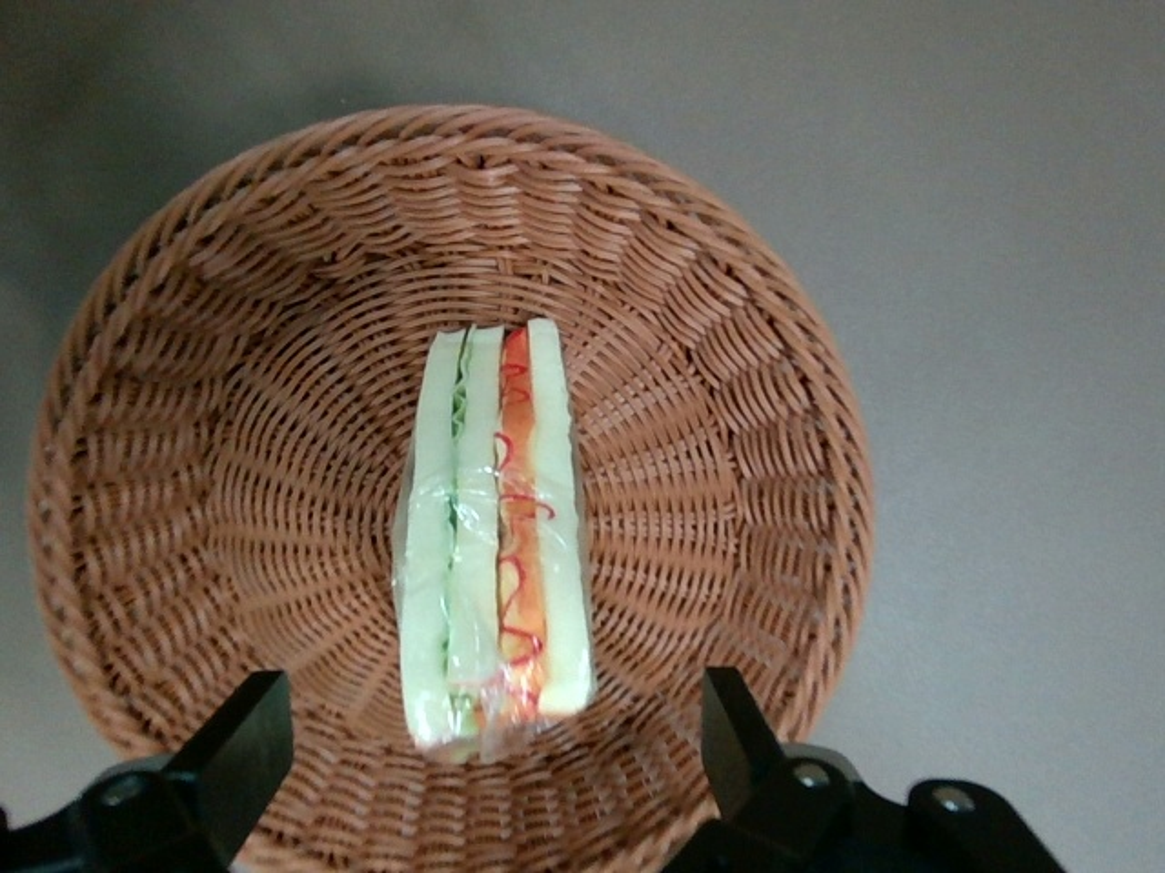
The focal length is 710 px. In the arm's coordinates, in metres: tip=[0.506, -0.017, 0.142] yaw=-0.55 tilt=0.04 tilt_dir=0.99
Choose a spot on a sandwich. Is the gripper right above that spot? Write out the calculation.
Sandwich: at (492, 537)
Spot straight below the gripper: (540, 633)
Offset right in the image: about -0.014 m
Offset up in the image: about 0.021 m
Image right, in the arm's axes = (cos(yaw), sin(yaw)) = (cos(-0.55), sin(-0.55)) = (0.853, -0.523)
Image up, in the arm's axes = (-sin(yaw), cos(yaw)) = (0.523, 0.853)
Move = offset right * image right + offset up * image up = -0.014 * (0.853, -0.523) + 0.021 * (0.523, 0.853) = (-0.001, 0.025) m
Target = tip + move = (0.506, -0.017) + (-0.001, 0.025) = (0.505, 0.008) m
Distance to move = sqrt((-0.001)^2 + 0.025^2) = 0.025 m
Lined up (within 0.02 m)? 0.025 >= 0.02, so no
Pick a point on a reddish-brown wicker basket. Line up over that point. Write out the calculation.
Reddish-brown wicker basket: at (729, 364)
Spot straight below the gripper: (540, 633)
Offset right in the image: about 0.067 m
Offset up in the image: about 0.068 m
Image right, in the arm's axes = (cos(yaw), sin(yaw)) = (cos(-0.55), sin(-0.55)) = (0.853, -0.523)
Image up, in the arm's axes = (-sin(yaw), cos(yaw)) = (0.523, 0.853)
Move = offset right * image right + offset up * image up = 0.067 * (0.853, -0.523) + 0.068 * (0.523, 0.853) = (0.093, 0.023) m
Target = tip + move = (0.506, -0.017) + (0.093, 0.023) = (0.599, 0.006) m
Distance to move = sqrt(0.093^2 + 0.023^2) = 0.096 m
Lined up already (within 0.02 m)? 0.096 >= 0.02, so no
